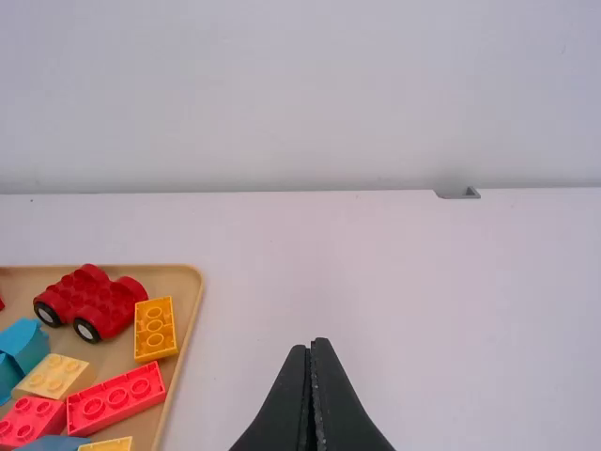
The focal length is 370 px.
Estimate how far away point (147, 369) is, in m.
0.288
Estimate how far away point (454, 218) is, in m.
0.508
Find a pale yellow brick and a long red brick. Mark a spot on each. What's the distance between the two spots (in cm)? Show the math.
Pale yellow brick: pixel (53, 375), depth ≈ 27.4 cm
Long red brick: pixel (116, 398), depth ≈ 26.7 cm
Gap in the image plane ≈ 5.3 cm
Depth gap = 27.4 - 26.7 = 0.7 cm
Total distance = sqrt(gap in the image plane^2 + depth gap^2) = sqrt(5.3^2 + 0.7^2) = 5.3 cm
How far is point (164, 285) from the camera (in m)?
0.387
